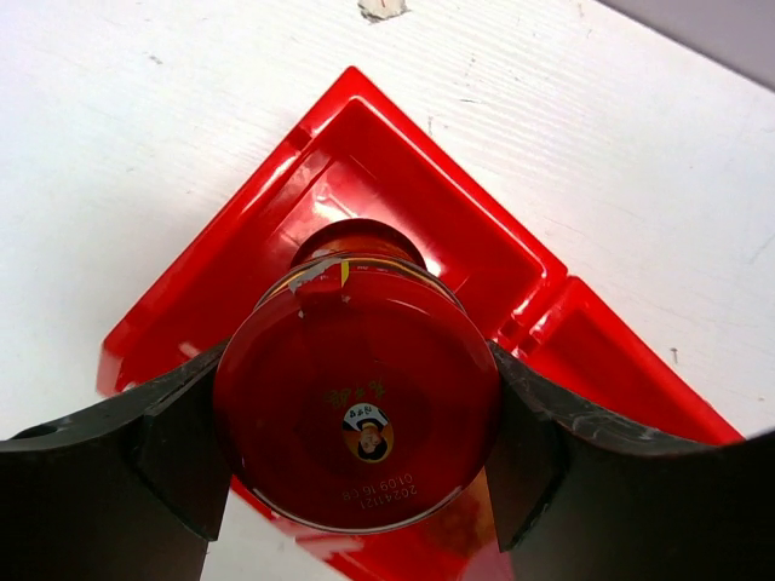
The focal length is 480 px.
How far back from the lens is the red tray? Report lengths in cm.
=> 23.2
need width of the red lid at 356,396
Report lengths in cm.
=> 6.2
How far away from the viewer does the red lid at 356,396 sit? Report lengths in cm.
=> 10.2
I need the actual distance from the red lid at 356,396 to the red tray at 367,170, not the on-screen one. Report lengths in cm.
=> 15.4
